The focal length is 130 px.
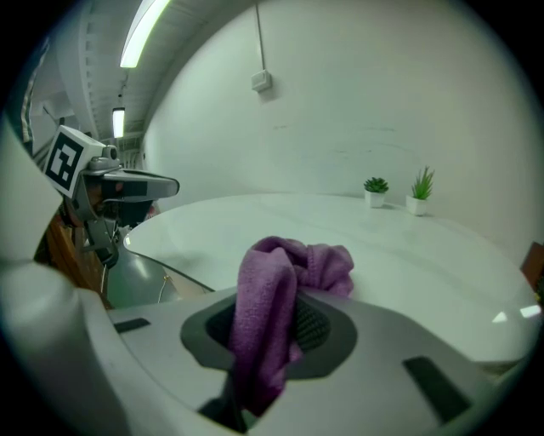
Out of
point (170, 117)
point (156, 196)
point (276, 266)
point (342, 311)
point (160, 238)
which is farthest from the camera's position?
point (170, 117)

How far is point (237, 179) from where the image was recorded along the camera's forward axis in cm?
76.9

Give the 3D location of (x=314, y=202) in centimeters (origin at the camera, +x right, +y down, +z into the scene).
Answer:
(14.4, -6.5, 43.5)

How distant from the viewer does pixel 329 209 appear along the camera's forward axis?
346 mm

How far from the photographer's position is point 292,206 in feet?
1.345

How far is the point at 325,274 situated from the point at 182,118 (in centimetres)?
158.8

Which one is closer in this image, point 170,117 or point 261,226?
point 261,226

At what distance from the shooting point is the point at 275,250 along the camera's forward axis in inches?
4.05

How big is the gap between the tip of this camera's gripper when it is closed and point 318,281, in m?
0.045

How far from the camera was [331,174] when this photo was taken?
0.485 metres

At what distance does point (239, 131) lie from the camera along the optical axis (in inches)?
25.06

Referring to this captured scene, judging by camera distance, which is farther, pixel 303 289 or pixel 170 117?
pixel 170 117

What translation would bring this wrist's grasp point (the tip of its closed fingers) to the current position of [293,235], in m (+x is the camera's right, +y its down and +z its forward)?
(0.045, -0.025, 0.131)

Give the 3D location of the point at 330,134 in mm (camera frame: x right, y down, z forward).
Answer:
(227, -342, 430)

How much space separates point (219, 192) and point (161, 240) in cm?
70.4

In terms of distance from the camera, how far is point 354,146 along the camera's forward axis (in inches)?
15.69

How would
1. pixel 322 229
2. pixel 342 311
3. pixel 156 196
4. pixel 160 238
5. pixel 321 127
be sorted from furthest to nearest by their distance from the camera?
pixel 321 127 → pixel 160 238 → pixel 322 229 → pixel 156 196 → pixel 342 311

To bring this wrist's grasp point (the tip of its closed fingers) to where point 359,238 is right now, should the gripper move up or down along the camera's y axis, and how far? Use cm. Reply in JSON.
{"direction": "up", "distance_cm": 2.3}

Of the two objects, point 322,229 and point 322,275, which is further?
point 322,229

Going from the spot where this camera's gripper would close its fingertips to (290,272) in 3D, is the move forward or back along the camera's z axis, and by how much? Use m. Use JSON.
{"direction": "back", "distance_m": 0.022}

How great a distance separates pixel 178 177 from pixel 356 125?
1665 millimetres

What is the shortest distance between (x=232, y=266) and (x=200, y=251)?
0.087m

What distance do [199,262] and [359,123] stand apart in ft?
2.104

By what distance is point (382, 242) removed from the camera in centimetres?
17.7

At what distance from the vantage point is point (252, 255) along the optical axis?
92 millimetres

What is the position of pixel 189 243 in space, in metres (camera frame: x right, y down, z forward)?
(-0.178, 0.049, 0.243)

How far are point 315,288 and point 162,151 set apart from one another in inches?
89.89
